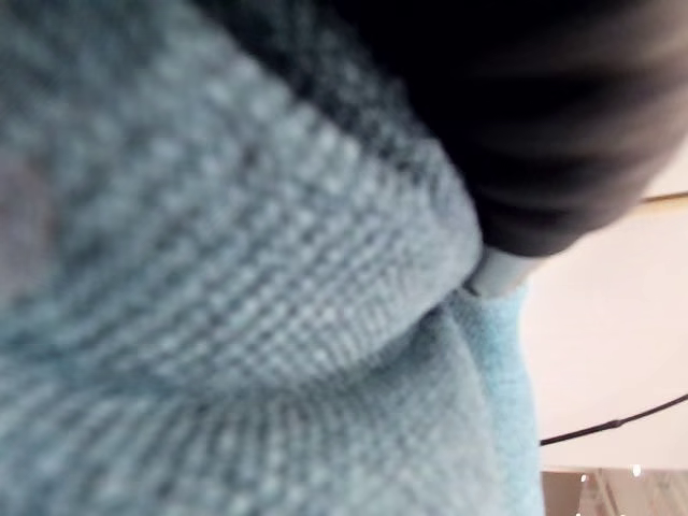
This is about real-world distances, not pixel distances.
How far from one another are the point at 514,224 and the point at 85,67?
65 millimetres

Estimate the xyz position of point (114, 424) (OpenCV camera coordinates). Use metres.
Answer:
(-0.023, 0.015, 0.032)

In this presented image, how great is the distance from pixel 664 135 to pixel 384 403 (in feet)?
0.242

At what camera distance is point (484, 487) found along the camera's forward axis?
71 millimetres

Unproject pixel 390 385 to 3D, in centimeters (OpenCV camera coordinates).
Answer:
(0.7, 2.0, 5.6)

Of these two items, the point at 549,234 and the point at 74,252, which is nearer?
the point at 74,252

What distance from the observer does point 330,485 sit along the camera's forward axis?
0.068m

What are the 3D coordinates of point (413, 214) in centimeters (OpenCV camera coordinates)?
(0.9, -0.8, 4.6)

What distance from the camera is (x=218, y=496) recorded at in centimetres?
6.0

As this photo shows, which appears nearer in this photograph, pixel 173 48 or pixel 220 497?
pixel 173 48

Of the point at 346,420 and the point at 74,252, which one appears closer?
the point at 74,252

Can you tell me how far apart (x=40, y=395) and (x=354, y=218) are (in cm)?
5.2

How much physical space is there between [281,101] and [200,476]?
0.044 m

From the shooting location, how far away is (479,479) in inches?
2.80

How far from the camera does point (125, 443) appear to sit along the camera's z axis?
0.031 meters

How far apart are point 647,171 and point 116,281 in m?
0.098

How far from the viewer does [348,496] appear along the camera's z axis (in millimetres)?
68

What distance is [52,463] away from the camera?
28mm

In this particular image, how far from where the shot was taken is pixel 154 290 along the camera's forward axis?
0.033 metres

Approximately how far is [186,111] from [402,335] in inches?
1.92

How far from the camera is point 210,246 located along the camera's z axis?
1.35 inches
